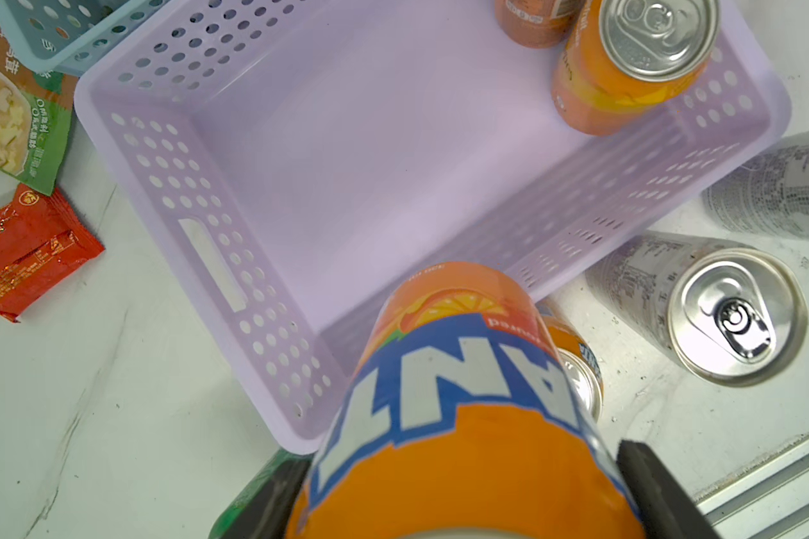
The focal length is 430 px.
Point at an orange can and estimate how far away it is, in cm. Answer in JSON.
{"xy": [640, 45], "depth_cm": 19.8}
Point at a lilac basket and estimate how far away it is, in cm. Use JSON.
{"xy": [332, 136], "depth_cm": 32.4}
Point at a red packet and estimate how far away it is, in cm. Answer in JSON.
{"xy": [24, 246], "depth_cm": 33.6}
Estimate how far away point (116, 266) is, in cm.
35.1
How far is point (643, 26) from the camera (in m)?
0.198
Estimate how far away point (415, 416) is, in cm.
7.0
